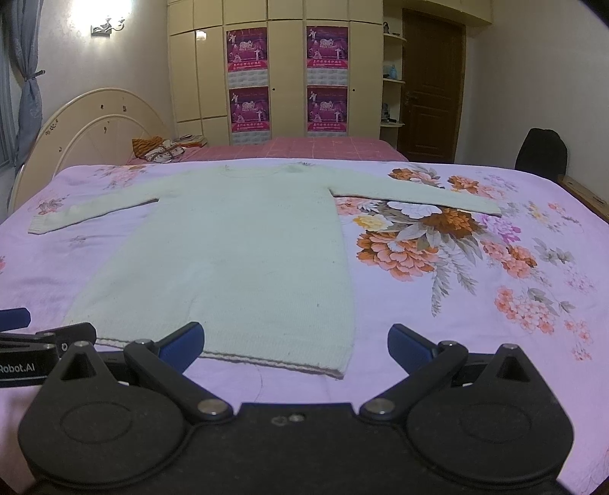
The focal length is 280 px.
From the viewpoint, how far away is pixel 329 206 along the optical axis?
1.545 feet

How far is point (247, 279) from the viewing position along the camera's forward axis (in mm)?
332

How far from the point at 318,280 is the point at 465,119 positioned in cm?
374.3

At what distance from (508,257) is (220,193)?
1.740 feet

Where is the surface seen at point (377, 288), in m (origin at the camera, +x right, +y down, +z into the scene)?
(0.089, 0.031, 0.313)

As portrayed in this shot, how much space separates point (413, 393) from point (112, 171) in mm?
880

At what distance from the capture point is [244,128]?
2.441m

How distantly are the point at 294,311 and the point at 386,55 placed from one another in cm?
303.1

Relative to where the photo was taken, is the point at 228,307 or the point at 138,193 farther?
the point at 138,193

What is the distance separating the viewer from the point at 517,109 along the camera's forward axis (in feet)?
6.122

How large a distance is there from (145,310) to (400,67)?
10.374 ft

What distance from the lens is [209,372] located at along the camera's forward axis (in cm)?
22.9

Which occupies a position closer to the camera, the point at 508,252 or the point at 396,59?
the point at 508,252

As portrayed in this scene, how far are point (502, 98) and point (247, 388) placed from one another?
3.397m

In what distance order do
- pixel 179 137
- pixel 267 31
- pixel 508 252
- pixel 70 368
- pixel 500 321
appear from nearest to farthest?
pixel 70 368, pixel 500 321, pixel 508 252, pixel 267 31, pixel 179 137

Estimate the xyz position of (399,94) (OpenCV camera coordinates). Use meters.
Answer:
(1.126, -1.885, 2.635)

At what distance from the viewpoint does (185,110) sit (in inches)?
89.32

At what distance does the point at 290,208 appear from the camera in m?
0.474

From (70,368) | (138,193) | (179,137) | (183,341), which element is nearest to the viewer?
(70,368)

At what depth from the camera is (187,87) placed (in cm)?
212.0

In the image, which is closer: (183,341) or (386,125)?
(183,341)

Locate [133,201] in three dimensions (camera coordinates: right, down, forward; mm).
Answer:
(-361, -127, 522)

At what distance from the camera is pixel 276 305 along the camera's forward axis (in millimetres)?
299
